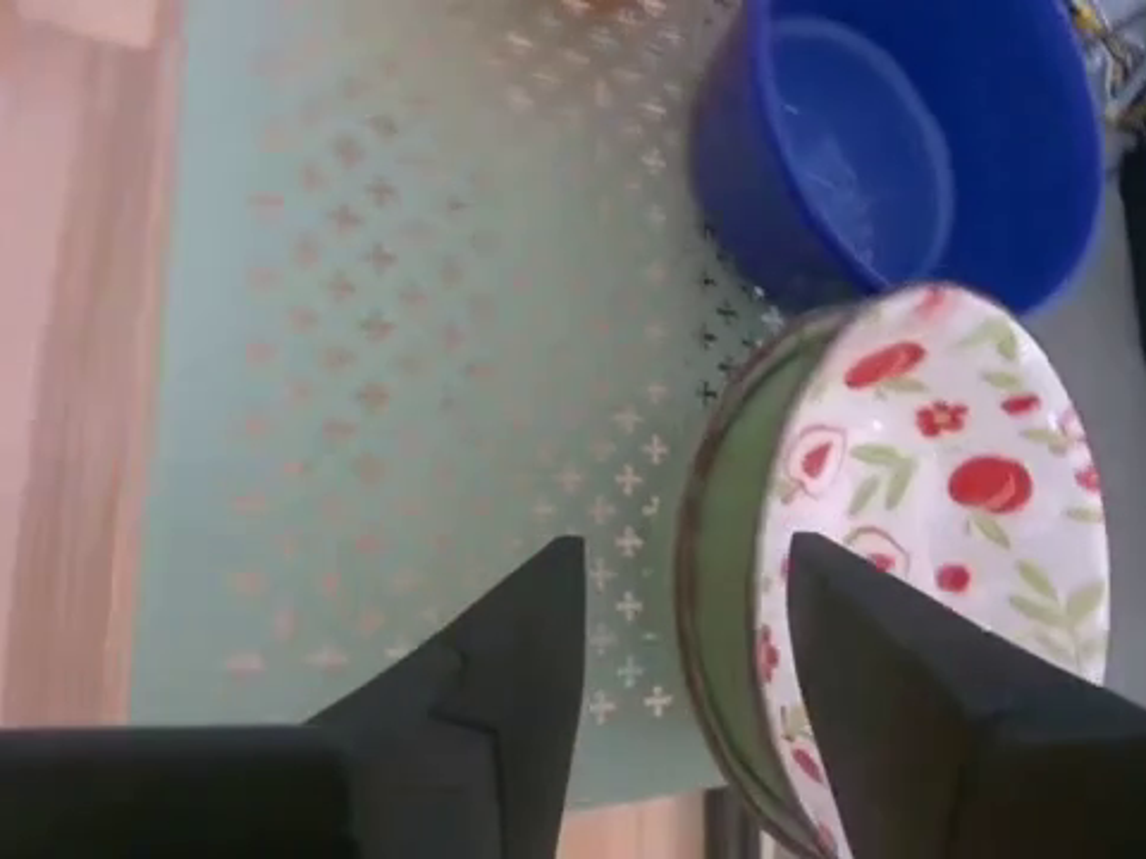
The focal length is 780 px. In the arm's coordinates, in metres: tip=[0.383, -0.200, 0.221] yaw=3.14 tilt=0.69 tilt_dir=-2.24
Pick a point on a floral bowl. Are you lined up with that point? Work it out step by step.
Floral bowl: at (915, 549)
Spot straight below the gripper: (513, 566)
Gap right in the picture ≈ 0.106 m
Gap up in the picture ≈ 0.004 m
Picture right, in the arm's axes = (cos(yaw), sin(yaw)) = (cos(3.14), sin(3.14)) = (-1.000, 0.002)
Picture up, in the arm's axes = (-sin(yaw), cos(yaw)) = (-0.002, -1.000)
Move = gap right × picture right + gap up × picture up = 0.106 × (-1.000, 0.002) + 0.004 × (-0.002, -1.000) = (-0.106, -0.004) m
New position = tip + move = (0.383, -0.200) + (-0.106, -0.004) = (0.277, -0.204) m
Length of the move = √((-0.106)² + (-0.004)²) = 0.106 m
Lined up (within 0.02 m)? 0.106 ≥ 0.02, so no
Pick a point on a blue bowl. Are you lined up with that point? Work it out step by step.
Blue bowl: at (903, 144)
Spot straight below the gripper: (513, 566)
Gap right in the picture ≈ 0.125 m
Gap up in the picture ≈ 0.133 m
Picture right, in the arm's axes = (cos(yaw), sin(yaw)) = (cos(3.14), sin(3.14)) = (-1.000, 0.002)
Picture up, in the arm's axes = (-sin(yaw), cos(yaw)) = (-0.002, -1.000)
Move = gap right × picture right + gap up × picture up = 0.125 × (-1.000, 0.002) + 0.133 × (-0.002, -1.000) = (-0.125, -0.133) m
New position = tip + move = (0.383, -0.200) + (-0.125, -0.133) = (0.258, -0.333) m
Length of the move = √((-0.125)² + (-0.133)²) = 0.183 m
Lined up (within 0.02 m)? 0.183 ≥ 0.02, so no
